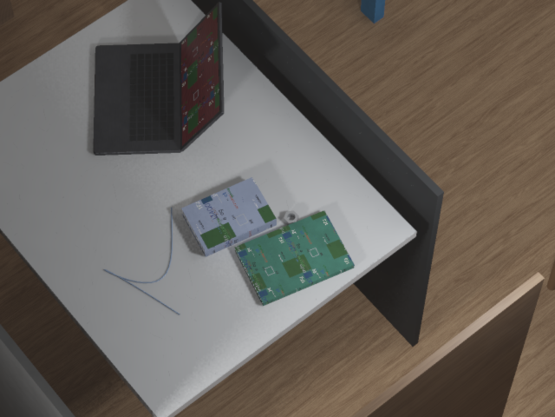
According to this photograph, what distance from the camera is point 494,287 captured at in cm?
476.0

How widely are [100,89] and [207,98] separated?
32.2 centimetres

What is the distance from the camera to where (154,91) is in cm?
421.6

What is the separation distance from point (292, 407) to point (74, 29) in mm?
1453

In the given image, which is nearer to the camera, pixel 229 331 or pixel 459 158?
pixel 229 331

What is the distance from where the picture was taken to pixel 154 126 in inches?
163.97

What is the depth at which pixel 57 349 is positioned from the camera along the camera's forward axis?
4667 mm

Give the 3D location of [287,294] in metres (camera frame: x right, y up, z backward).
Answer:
(0.024, -0.204, -3.936)

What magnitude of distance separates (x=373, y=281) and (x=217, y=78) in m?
0.878

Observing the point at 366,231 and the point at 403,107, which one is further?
the point at 403,107

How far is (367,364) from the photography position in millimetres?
4643

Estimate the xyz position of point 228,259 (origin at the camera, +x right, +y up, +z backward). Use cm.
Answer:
(-11.9, -12.3, -399.4)

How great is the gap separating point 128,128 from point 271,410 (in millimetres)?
937

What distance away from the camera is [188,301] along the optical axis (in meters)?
3.939

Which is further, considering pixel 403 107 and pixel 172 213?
pixel 403 107

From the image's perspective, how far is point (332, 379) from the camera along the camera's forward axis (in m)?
4.621

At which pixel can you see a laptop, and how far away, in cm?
[159, 91], 421.8 cm

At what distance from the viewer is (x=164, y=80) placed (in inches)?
166.66
